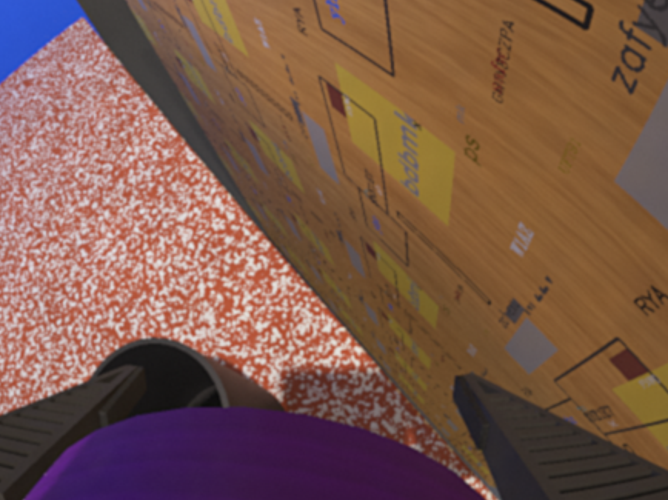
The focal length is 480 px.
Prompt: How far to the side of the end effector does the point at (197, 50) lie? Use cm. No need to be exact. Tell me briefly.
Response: About 13 cm left.

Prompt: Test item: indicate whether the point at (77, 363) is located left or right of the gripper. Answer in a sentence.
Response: For the point at (77, 363), it's left.

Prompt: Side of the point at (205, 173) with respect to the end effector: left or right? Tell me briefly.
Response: Left, I think.

